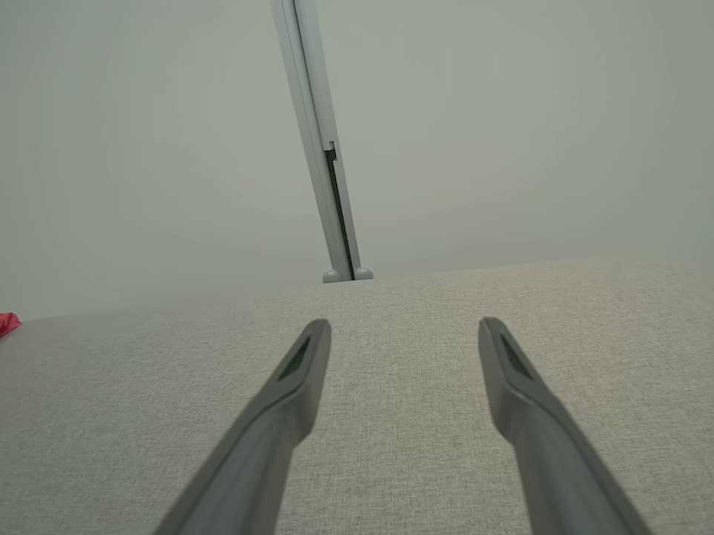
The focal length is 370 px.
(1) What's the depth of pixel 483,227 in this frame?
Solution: Approximately 76.5 cm
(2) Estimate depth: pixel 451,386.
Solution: Approximately 26.0 cm
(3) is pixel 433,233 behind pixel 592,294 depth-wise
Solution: Yep
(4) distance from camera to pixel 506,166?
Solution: Approximately 71.0 cm
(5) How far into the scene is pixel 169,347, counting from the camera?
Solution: Approximately 38.2 cm
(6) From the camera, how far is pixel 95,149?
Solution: Approximately 78.1 cm
